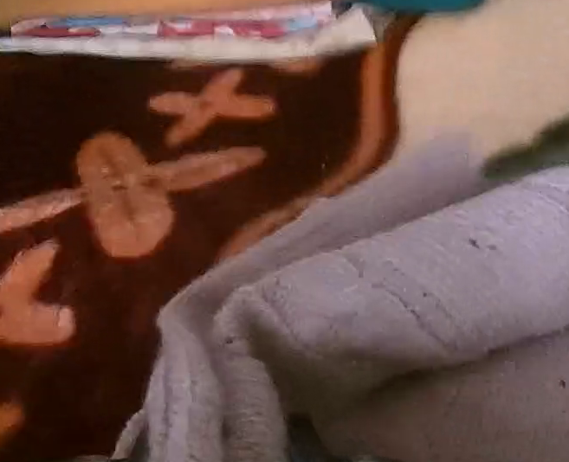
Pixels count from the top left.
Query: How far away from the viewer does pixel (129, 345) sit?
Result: 10.8 in.
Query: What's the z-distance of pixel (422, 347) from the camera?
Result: 5.5 in.
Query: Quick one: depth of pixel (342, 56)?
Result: 19.5 in.
